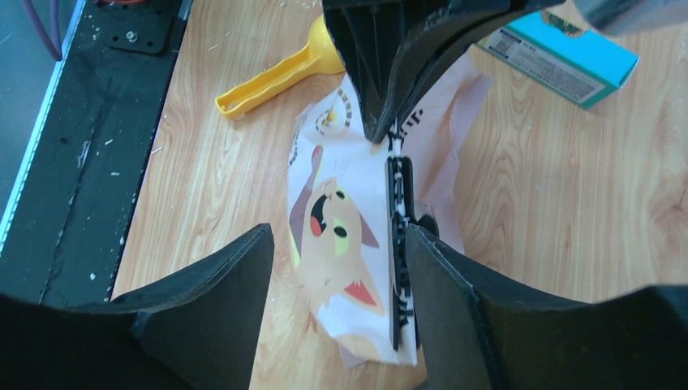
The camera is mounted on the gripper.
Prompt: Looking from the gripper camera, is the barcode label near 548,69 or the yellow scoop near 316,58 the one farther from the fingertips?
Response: The barcode label.

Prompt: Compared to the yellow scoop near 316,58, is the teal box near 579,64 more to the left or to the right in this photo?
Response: Right.

